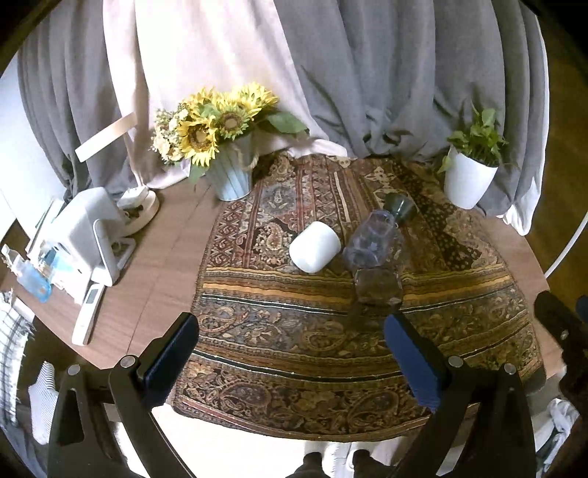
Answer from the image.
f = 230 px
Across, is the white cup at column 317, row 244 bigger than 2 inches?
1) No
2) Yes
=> 2) Yes
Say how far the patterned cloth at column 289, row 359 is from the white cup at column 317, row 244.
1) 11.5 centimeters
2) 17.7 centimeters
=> 2) 17.7 centimeters
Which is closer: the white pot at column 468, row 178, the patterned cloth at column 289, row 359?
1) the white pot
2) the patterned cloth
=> 2) the patterned cloth
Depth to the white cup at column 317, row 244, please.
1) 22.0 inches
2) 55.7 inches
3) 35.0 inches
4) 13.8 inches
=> 4) 13.8 inches
